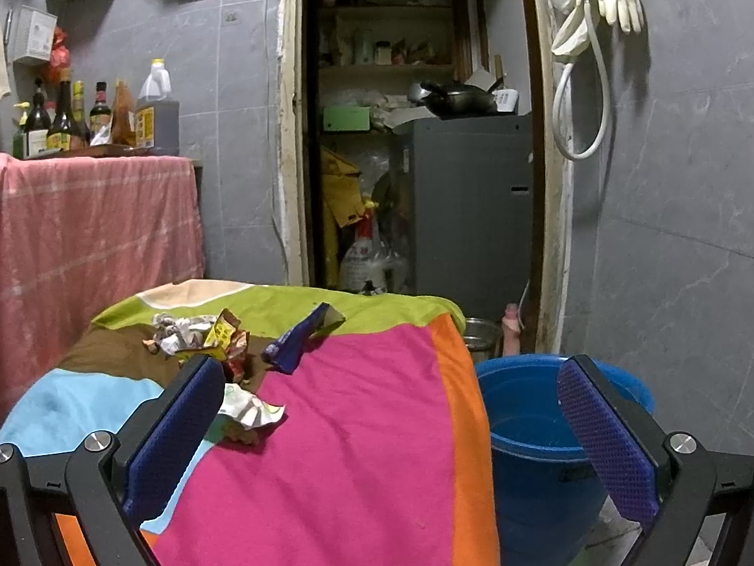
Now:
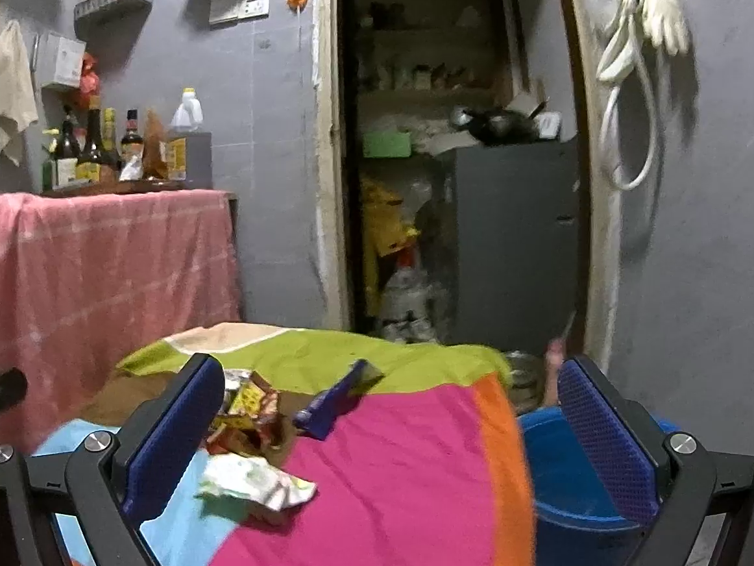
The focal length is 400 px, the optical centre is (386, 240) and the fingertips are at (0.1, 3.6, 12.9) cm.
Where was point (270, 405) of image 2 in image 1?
[240, 340]
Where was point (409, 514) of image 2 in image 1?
[374, 433]
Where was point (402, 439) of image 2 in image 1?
[364, 370]
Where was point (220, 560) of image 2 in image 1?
[198, 477]
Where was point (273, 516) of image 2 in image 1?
[247, 436]
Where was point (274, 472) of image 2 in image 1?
[247, 394]
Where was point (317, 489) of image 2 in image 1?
[286, 411]
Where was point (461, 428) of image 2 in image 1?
[419, 360]
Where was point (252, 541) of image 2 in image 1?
[228, 459]
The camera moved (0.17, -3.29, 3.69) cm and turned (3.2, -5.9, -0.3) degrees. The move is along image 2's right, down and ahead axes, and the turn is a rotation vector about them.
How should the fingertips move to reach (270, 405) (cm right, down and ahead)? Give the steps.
In image 1: (240, 340)
Lens distortion: too large to triangulate
Estimated depth ≈ 32.5 cm
Right of the camera ≈ -10.4 cm
Down from the camera ≈ 14.7 cm
Offset = (right, down, depth) - fingertips = (-10.4, 14.7, 32.5) - (0.1, 3.6, 12.9) = (-10.5, 11.1, 19.6) cm
Would the fingertips close on that exact spot? no
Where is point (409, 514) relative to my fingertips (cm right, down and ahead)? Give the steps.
In image 1: (374, 433)
Lens distortion: too large to triangulate
Estimated depth ≈ 23.6 cm
Right of the camera ≈ 1.6 cm
Down from the camera ≈ 19.5 cm
Offset = (right, down, depth) - fingertips = (1.6, 19.5, 23.6) - (0.1, 3.6, 12.9) = (1.5, 15.9, 10.7) cm
Would the fingertips close on that exact spot? no
